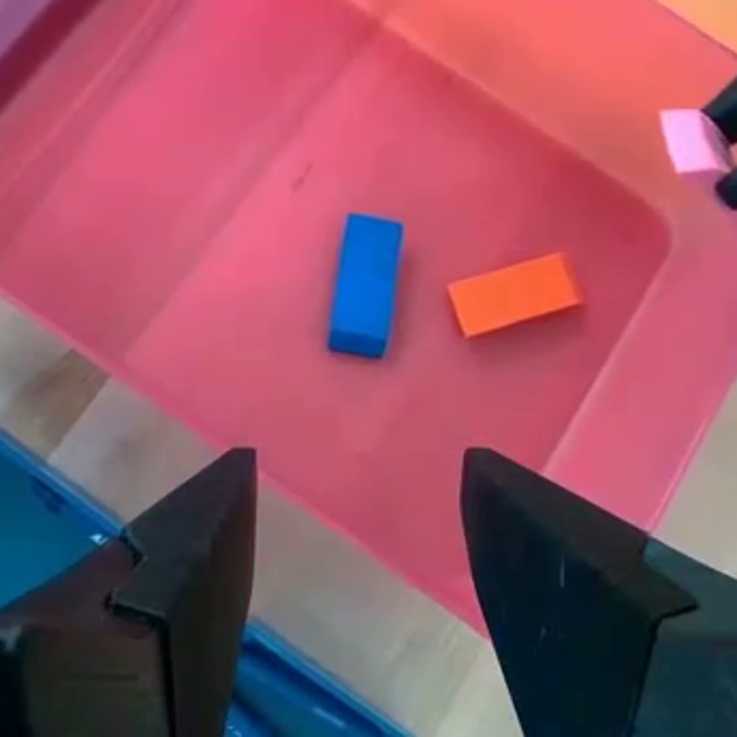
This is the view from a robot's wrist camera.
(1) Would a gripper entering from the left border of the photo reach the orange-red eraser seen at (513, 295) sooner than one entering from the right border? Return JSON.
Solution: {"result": "no"}
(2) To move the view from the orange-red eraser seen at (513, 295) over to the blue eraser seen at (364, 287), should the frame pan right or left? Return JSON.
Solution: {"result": "left"}
